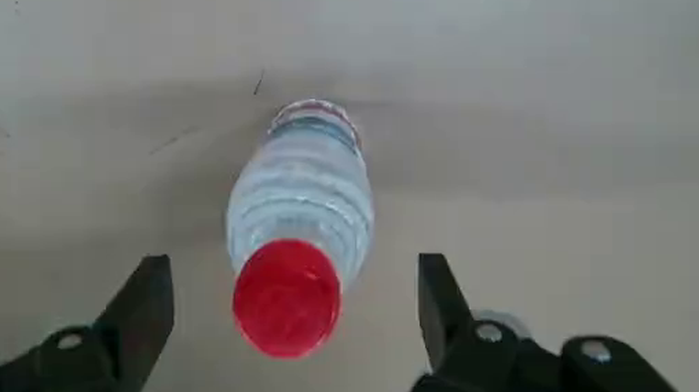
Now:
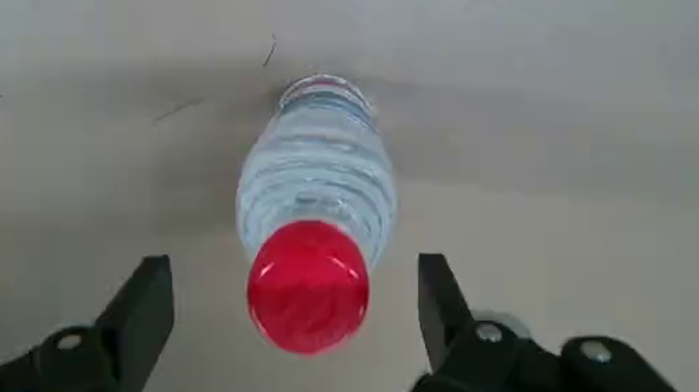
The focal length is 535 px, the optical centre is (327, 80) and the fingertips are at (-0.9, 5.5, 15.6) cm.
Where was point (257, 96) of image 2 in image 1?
[250, 121]
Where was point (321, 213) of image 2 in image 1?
[299, 232]
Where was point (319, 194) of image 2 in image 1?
[298, 214]
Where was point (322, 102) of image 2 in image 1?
[305, 128]
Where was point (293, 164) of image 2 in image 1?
[275, 187]
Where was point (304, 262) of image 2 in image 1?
[282, 276]
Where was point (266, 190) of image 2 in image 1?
[250, 211]
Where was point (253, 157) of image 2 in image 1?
[241, 181]
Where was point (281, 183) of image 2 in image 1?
[264, 205]
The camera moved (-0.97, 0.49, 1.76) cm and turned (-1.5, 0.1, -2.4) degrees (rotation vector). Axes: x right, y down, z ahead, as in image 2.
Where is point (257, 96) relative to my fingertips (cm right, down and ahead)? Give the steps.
Match in image 1: (250, 121)
Lens distortion: small
With the camera's turn undone = (250, 121) rotated by (1.5, -0.1, 2.4) degrees = (248, 104)
Disparity in x = 248 − 257 = -9 px, too small to triangulate
Depth ≈ 35.5 cm
Right of the camera = (x − centre x) × depth / focal length = (257 − 327) × 35.5 / 535 = -4.6 cm
Down from the camera = (y − centre y) × depth / focal length = (96 − 80) × 35.5 / 535 = 1.1 cm
From the fingertips = (right, down, depth) − fingertips = (-4.6, 1.1, 35.5) − (-0.9, 5.5, 15.6) = (-3.7, -4.4, 19.9) cm
Would closing now pinch that exact spot? no
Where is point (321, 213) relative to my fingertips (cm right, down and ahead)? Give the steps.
Match in image 1: (299, 232)
Lens distortion: small
With the camera's turn undone = (299, 232) rotated by (1.5, -0.1, 2.4) degrees = (292, 216)
Disparity in x = 292 − 321 = -29 px
Pixels from centre = 292 − 327 = -35 px
Depth = (focal length × move right − pixels from centre × move ahead) / disparity = (535 × (-0.97) − (-35) × 1.76) / (-29) = (-518.95 − (-61.6)) / (-29) = -457.35 / (-29) = 15.8 cm
Right of the camera = (x − centre x) × depth / focal length = (321 − 327) × 15.8 / 535 = -0.2 cm
Down from the camera = (y − centre y) × depth / focal length = (213 − 80) × 15.8 / 535 = 3.9 cm
From the fingertips = (right, down, depth) − fingertips = (-0.2, 3.9, 15.8) − (-0.9, 5.5, 15.6) = (0.7, -1.6, 0.2) cm
Would closing now pinch that exact spot? maybe
